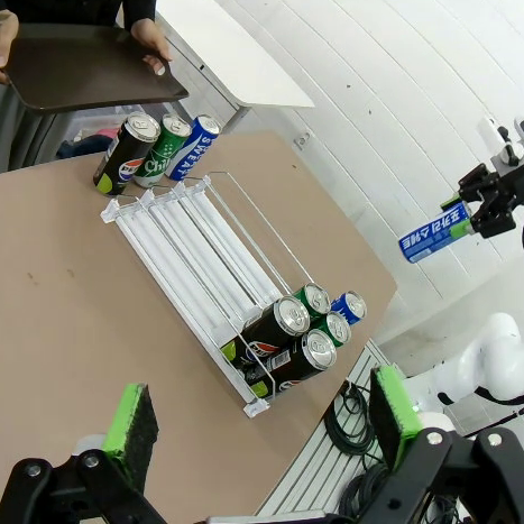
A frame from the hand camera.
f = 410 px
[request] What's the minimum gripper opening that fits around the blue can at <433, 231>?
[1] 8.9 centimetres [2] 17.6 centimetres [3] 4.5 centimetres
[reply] [3]
